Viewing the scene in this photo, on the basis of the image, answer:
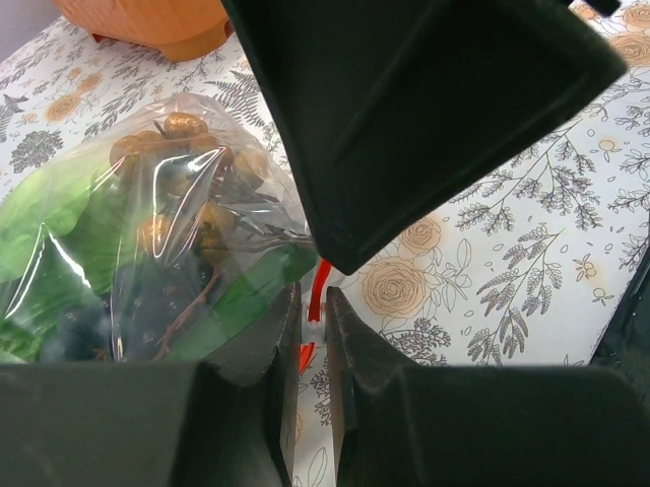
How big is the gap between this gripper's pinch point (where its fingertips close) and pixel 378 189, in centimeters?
6.8

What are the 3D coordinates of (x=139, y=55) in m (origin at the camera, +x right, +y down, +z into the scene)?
(-0.200, -0.217, 0.445)

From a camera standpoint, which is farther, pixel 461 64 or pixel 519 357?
pixel 519 357

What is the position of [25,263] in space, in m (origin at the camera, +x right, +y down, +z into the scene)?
(-0.142, 0.008, 0.191)

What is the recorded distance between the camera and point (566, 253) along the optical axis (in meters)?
0.234

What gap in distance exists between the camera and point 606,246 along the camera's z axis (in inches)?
9.08

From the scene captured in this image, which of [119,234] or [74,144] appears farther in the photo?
[74,144]

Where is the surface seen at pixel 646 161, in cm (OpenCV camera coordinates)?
(20.9, -5.4, 25.0)

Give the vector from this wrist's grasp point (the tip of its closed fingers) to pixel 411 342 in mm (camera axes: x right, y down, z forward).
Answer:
(56, 37, 80)

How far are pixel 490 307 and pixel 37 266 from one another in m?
0.240

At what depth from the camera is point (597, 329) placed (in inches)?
8.29

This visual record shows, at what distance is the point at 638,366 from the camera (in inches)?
7.85

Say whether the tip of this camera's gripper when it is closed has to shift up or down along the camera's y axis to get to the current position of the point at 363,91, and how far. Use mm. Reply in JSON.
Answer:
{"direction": "up", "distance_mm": 48}

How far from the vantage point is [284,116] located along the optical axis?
8.8 cm

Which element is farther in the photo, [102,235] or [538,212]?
[538,212]

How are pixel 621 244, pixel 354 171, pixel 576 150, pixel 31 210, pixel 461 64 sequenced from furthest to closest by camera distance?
pixel 576 150 → pixel 621 244 → pixel 31 210 → pixel 354 171 → pixel 461 64

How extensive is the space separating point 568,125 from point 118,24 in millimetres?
419

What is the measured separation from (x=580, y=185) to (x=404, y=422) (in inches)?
10.82

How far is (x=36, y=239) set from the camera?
0.643ft

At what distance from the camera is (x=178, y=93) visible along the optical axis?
1.290 feet

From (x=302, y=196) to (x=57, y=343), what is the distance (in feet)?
0.499

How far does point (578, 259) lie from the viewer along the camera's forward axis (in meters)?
0.230

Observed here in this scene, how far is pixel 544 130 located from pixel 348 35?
0.037 m

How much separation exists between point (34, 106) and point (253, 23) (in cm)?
49.3

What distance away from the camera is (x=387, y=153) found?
8.3cm

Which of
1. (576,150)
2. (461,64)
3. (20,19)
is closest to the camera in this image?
(461,64)

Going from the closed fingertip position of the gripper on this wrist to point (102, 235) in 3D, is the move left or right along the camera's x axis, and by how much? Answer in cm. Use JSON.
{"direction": "left", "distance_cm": 11.3}
